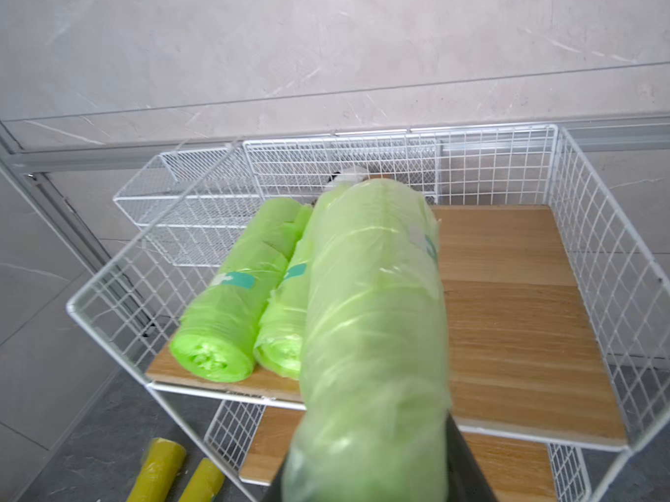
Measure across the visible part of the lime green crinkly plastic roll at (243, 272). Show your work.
Actual span ≈ 13.1 cm
Edge pixels: (204, 378), (270, 199)
Span in pixels = sqrt((270 - 204)^2 + (378 - 199)^2) = 191 px
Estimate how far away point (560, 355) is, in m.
0.20
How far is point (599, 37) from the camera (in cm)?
34.7
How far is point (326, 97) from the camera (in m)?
0.44
